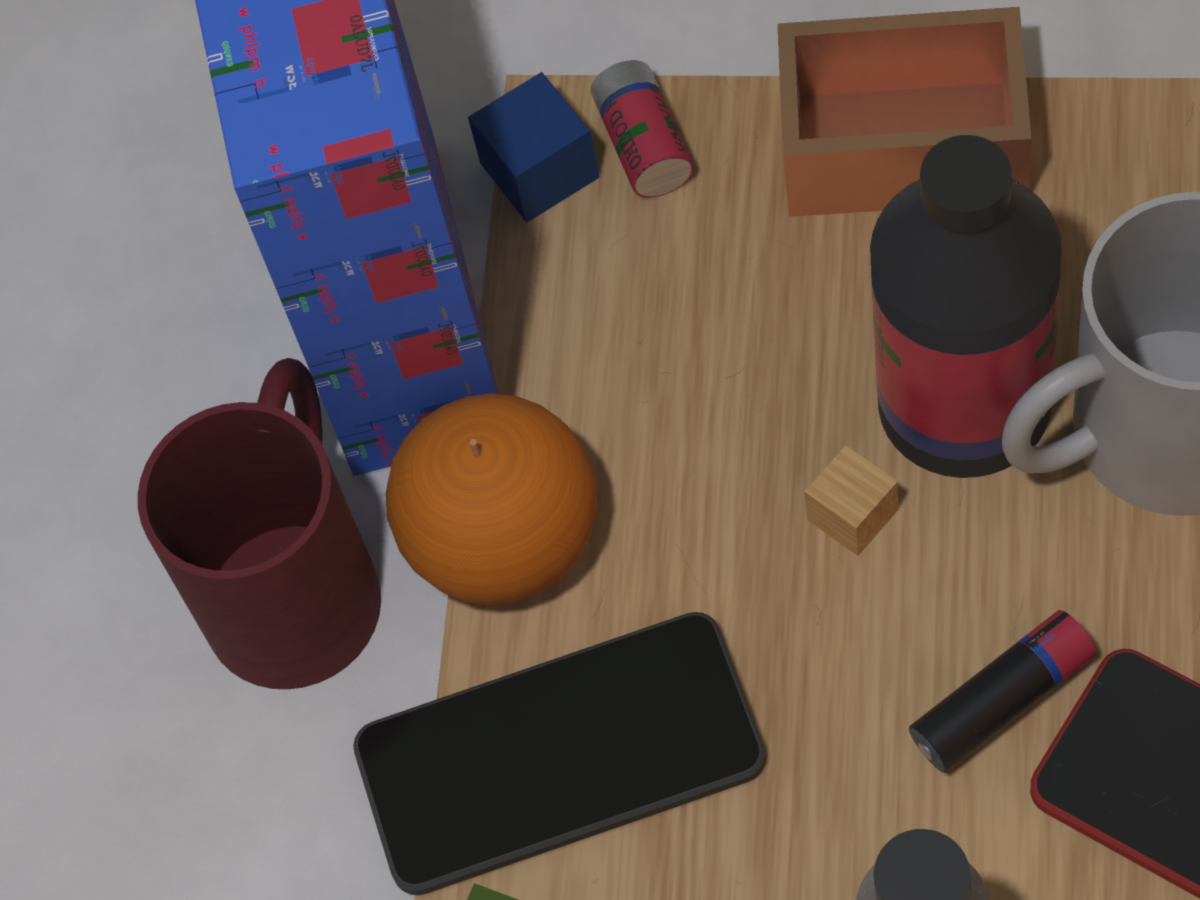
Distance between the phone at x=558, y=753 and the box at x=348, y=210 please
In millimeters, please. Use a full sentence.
The Euclidean distance from the phone at x=558, y=753 to the box at x=348, y=210 measures 219 mm.
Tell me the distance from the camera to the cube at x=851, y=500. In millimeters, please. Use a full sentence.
The cube at x=851, y=500 sits 1064 mm from the camera.
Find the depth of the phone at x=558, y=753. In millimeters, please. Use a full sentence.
The phone at x=558, y=753 sits 1049 mm from the camera.
